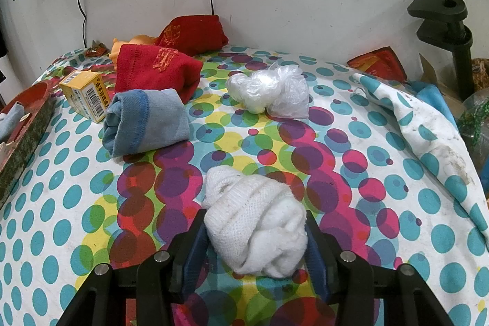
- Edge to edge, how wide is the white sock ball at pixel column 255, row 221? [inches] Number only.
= 1.9
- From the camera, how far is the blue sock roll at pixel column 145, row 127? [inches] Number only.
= 5.5
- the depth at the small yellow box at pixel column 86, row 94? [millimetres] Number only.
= 164
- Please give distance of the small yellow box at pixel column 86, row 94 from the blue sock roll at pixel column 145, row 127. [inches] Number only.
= 4.3
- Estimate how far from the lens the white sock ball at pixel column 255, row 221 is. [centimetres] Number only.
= 9.5
